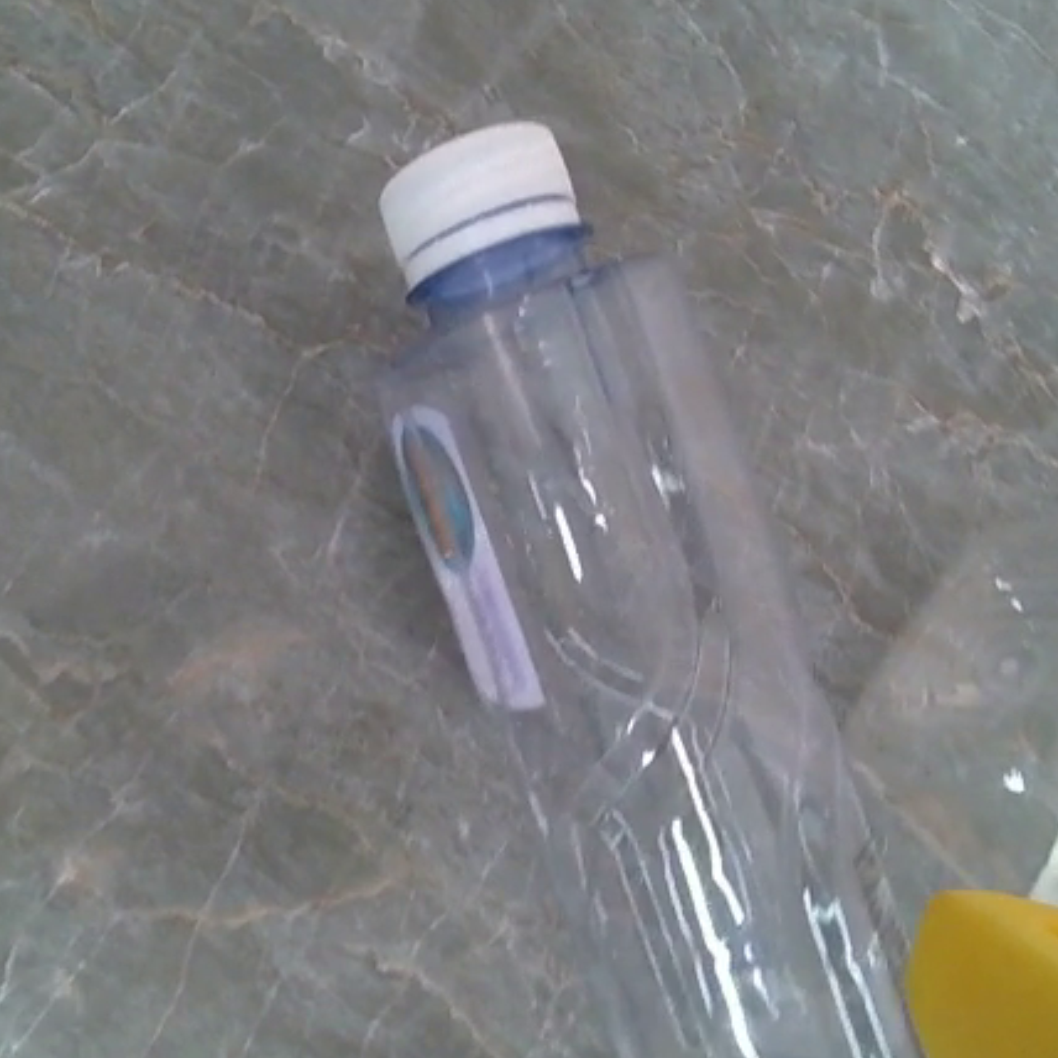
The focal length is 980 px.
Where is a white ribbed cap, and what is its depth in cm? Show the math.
Location: (488, 189)
Edges: (385, 231), (563, 163)
Apparent span = √((563 - 385)² + (231 - 163)²) = 191 px
Real span ≈ 3.1 cm
Distance from the camera = focal length · real span / apparent span = 980 · 3.1 / 191 = 15.9 cm
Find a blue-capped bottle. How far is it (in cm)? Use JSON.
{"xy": [577, 480], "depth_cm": 14.7}
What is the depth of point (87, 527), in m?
0.173
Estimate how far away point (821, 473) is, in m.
0.217
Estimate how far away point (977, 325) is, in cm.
23.1
